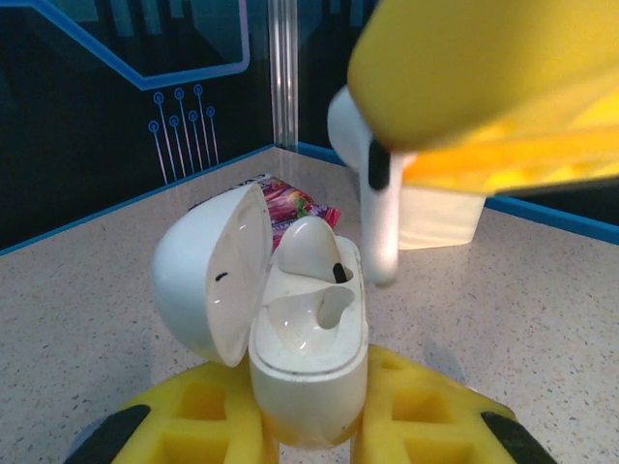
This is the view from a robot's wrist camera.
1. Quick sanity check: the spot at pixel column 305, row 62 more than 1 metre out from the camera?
No.
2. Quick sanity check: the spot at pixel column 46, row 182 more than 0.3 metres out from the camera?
Yes.
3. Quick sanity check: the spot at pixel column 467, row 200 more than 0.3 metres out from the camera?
Yes.
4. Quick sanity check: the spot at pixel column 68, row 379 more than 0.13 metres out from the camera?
Yes.
